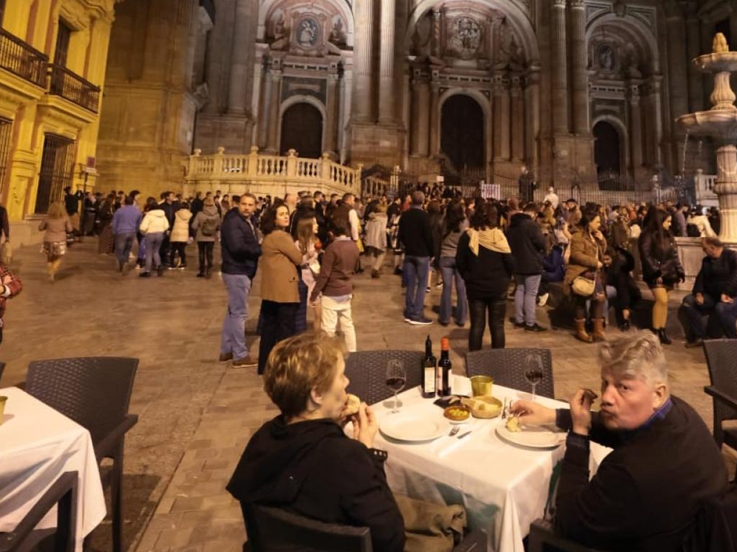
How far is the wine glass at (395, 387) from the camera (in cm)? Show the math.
Opposite edges: (397, 359), (393, 412)
Physical size ≈ 25.2 cm
Size in the image = √((397 − 393)² + (412 − 359)²) = 53 px
Focal length ≈ 440 px
Distance = focal length × physical size ÷ size in the image = 440 × 25.2 ÷ 53 = 209.2 cm
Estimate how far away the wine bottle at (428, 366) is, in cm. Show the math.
Opposite edges: (429, 335), (428, 398)
Physical size ≈ 32.7 cm
Size in the image = √((429 − 428)² + (398 − 335)²) = 63 px
Distance = focal length × physical size ÷ size in the image = 440 × 32.7 ÷ 63 = 228.4 cm
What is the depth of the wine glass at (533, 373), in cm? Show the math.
Opposite edges: (527, 355), (535, 398)
Physical size ≈ 21.8 cm
Size in the image = √((535 − 527)² + (398 − 355)²) = 44 px
Distance = focal length × physical size ÷ size in the image = 440 × 21.8 ÷ 44 = 218.0 cm
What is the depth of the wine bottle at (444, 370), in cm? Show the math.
Opposite edges: (445, 336), (444, 396)
Physical size ≈ 31.4 cm
Size in the image = √((445 − 444)² + (396 − 336)²) = 60 px
Distance = focal length × physical size ÷ size in the image = 440 × 31.4 ÷ 60 = 230.3 cm
